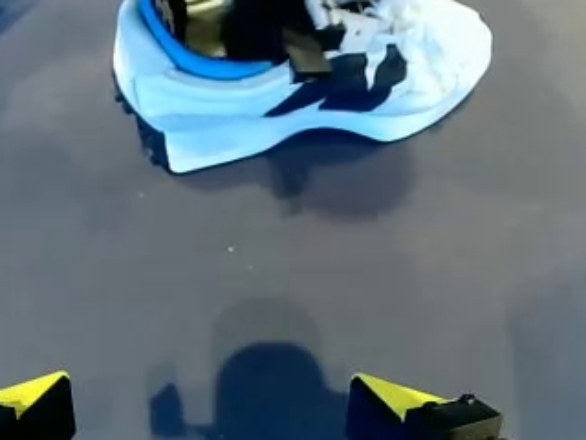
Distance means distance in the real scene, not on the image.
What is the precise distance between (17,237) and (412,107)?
12.34 inches

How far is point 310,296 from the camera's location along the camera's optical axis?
24.5 cm

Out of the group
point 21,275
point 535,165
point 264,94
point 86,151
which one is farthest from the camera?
point 535,165

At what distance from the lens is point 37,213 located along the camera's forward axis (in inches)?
9.78

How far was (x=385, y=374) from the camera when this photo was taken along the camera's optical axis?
0.23 meters

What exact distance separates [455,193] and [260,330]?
0.17 metres

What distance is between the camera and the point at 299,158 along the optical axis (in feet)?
0.90

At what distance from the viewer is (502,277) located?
0.26 meters

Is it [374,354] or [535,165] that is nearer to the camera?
[374,354]

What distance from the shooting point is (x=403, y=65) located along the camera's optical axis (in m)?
0.24

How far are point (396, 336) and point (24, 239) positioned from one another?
28.0 cm

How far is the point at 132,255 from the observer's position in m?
0.24

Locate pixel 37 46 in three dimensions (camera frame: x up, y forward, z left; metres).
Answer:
(0.184, 0.299, 0.247)

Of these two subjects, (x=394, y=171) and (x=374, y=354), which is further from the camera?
(x=394, y=171)

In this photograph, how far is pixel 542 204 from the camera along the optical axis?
0.913 ft

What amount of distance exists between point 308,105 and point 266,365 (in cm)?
16.5

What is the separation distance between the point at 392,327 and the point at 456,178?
0.401ft

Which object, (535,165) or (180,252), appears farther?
(535,165)

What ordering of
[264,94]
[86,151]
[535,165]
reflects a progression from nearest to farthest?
[264,94], [86,151], [535,165]

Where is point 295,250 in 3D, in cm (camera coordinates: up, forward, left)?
(-2.0, 25.3, -0.2)

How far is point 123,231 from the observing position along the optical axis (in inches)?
9.81

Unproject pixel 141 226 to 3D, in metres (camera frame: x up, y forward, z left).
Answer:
(-0.004, 0.251, 0.104)

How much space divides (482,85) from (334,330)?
252mm
